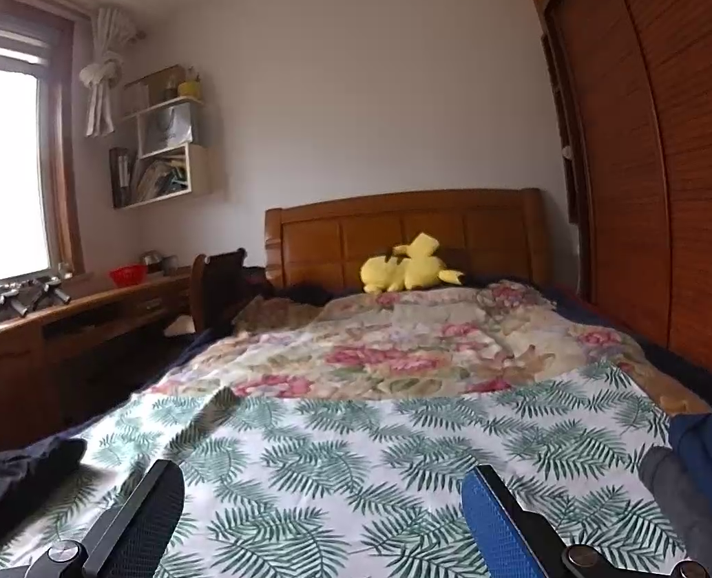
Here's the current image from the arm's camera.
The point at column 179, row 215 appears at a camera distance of 240 centimetres.
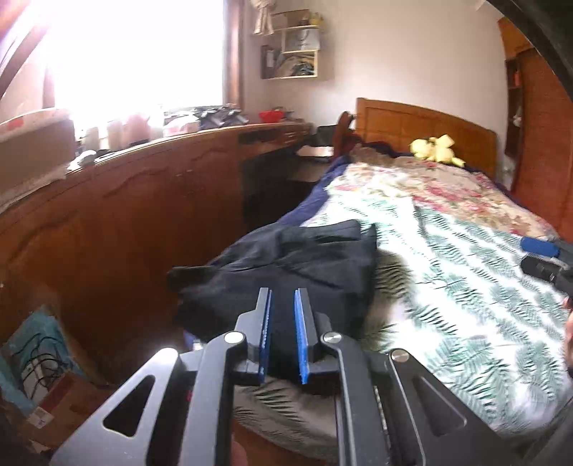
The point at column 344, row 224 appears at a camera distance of 44 centimetres.
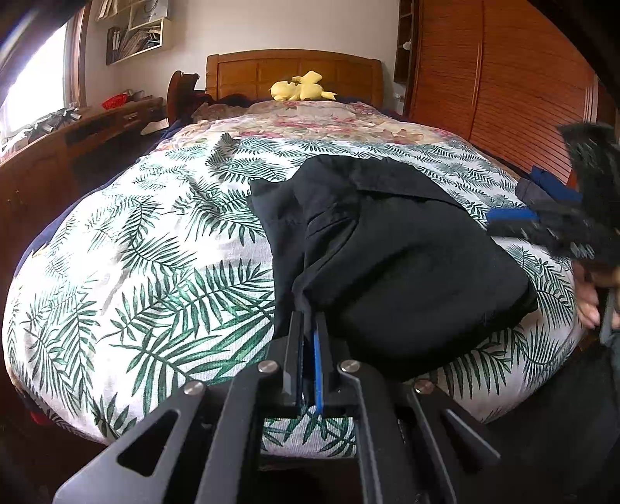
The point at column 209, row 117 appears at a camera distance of 117 centimetres.
